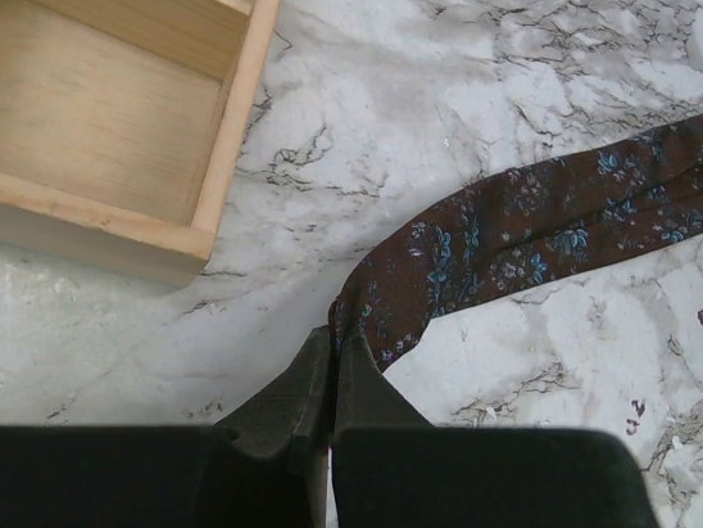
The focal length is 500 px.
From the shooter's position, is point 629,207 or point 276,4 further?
point 629,207

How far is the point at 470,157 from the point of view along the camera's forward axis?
0.234 m

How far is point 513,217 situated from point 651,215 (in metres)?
0.102

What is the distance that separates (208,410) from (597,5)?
1.005 feet

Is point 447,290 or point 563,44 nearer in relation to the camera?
point 447,290

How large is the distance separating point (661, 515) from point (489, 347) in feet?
0.441

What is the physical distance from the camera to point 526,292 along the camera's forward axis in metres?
0.233

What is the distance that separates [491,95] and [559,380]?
141 millimetres

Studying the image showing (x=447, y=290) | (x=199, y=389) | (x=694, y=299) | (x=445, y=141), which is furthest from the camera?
(x=694, y=299)

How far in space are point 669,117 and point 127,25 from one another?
0.994ft

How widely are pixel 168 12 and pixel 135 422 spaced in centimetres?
12.8

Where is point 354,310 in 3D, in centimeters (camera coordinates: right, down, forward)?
(0.1, 1.4, 15.4)

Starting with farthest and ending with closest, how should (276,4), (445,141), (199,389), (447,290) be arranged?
(445,141) > (447,290) > (199,389) > (276,4)

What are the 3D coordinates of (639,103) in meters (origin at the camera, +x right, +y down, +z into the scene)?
(0.171, -0.095, 0.295)

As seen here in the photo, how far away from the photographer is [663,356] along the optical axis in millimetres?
266

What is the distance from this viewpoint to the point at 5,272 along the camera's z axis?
0.151 m

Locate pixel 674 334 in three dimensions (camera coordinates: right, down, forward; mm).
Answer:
(180, 39, 273)

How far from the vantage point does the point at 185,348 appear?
0.550ft

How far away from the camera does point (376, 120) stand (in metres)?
0.215

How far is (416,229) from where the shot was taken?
186 millimetres

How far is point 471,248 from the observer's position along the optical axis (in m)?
0.208

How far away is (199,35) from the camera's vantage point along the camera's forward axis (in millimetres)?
164

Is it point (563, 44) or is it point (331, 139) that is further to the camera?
point (563, 44)
